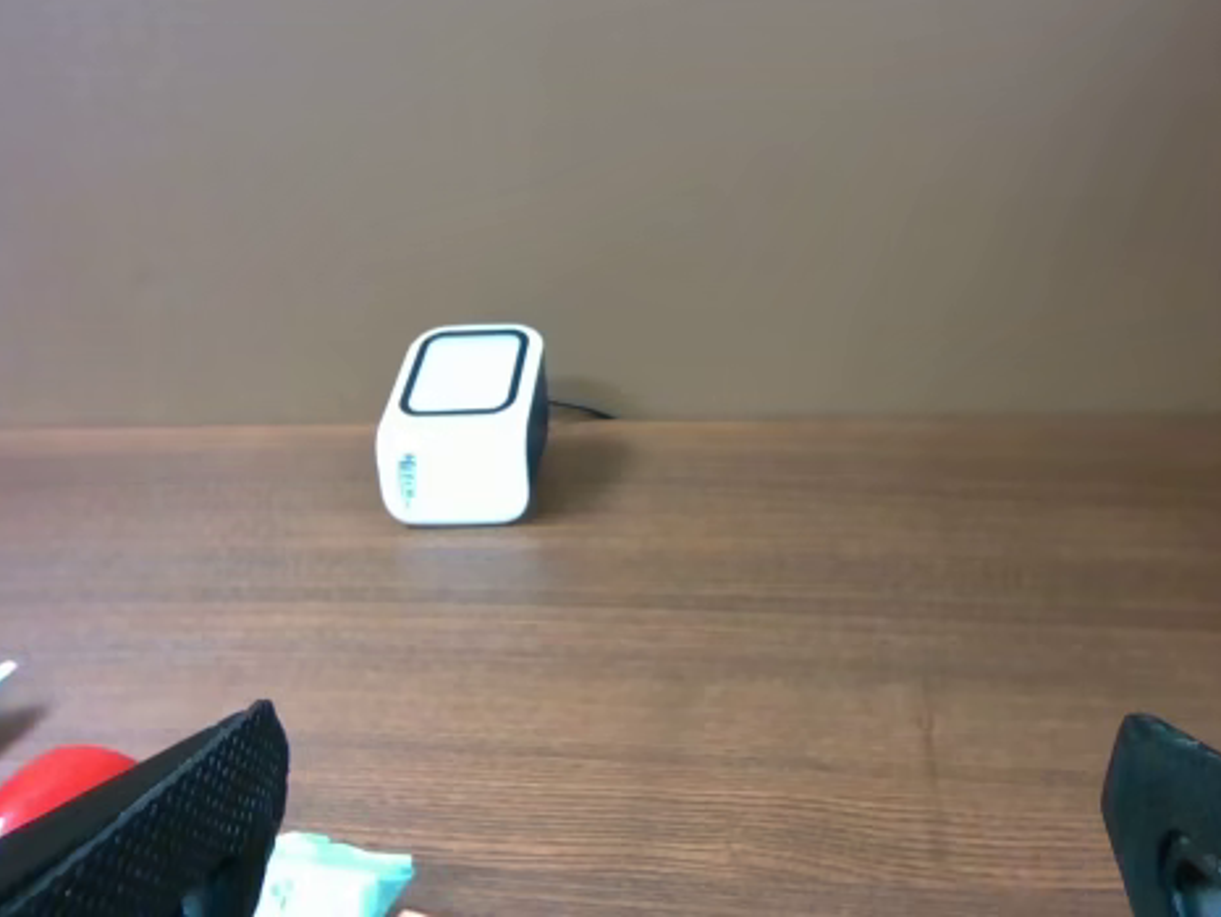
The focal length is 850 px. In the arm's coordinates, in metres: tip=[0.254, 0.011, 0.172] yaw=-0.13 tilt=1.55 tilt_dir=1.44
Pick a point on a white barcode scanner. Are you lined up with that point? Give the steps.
White barcode scanner: pixel (462, 428)
Going straight down, the gripper lands: below the picture
Offset right in the picture ≈ -0.144 m
Offset up in the picture ≈ 0.377 m
Picture right, in the arm's axes = (cos(yaw), sin(yaw)) = (cos(-0.13), sin(-0.13)) = (0.992, -0.130)
Picture up, in the arm's axes = (-sin(yaw), cos(yaw)) = (0.130, 0.992)
Move = offset right × picture right + offset up × picture up = -0.144 × (0.992, -0.130) + 0.377 × (0.130, 0.992) = (-0.094, 0.393) m
New position = tip + move = (0.254, 0.011) + (-0.094, 0.393) = (0.160, 0.404) m
Length of the move = √((-0.094)² + 0.393²) = 0.404 m
Lined up (within 0.02 m)? 0.404 ≥ 0.02, so no
